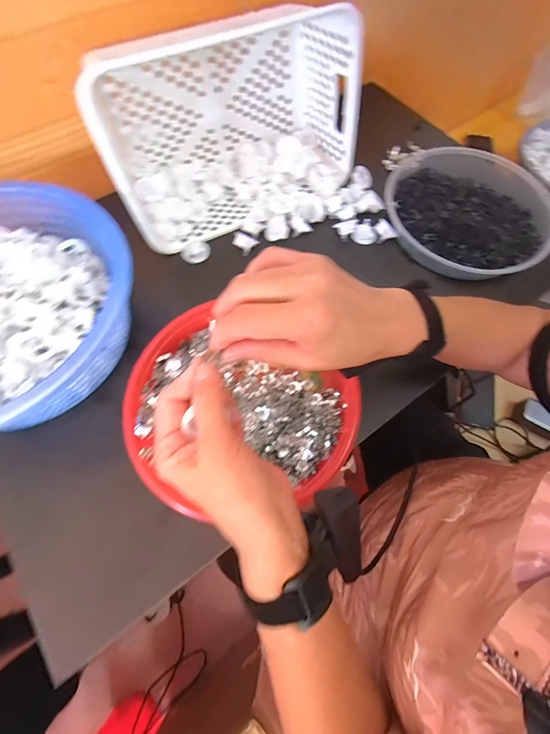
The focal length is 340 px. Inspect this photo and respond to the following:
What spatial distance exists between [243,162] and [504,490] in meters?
0.535

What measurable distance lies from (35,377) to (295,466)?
284 mm

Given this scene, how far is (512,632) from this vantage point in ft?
0.575

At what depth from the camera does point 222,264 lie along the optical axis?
1.558ft

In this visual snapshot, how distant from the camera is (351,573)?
0.915ft

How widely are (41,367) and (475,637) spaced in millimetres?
436

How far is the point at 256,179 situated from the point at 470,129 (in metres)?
1.057

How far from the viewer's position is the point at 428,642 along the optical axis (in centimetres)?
22.9

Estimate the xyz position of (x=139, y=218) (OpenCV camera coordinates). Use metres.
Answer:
(-0.162, -0.180, 0.414)

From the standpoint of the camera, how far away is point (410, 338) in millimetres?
245

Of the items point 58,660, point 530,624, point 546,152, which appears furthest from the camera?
point 546,152

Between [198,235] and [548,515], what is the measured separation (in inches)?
18.67

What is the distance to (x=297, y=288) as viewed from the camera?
0.201 meters

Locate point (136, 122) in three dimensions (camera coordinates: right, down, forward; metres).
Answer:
(-0.175, -0.311, 0.429)

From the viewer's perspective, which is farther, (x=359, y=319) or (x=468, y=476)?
(x=468, y=476)

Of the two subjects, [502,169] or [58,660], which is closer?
[58,660]

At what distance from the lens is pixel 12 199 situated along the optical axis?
0.384 meters

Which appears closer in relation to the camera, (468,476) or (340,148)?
(468,476)

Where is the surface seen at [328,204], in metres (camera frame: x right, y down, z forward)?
(0.078, -0.235, 0.475)

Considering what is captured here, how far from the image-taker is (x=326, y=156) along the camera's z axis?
51.2 cm

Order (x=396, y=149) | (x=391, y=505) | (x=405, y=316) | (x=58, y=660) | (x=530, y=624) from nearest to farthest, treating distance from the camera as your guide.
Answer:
(x=530, y=624) → (x=405, y=316) → (x=58, y=660) → (x=391, y=505) → (x=396, y=149)

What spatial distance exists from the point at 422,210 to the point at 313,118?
0.222 metres

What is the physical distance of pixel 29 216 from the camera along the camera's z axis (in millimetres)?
402
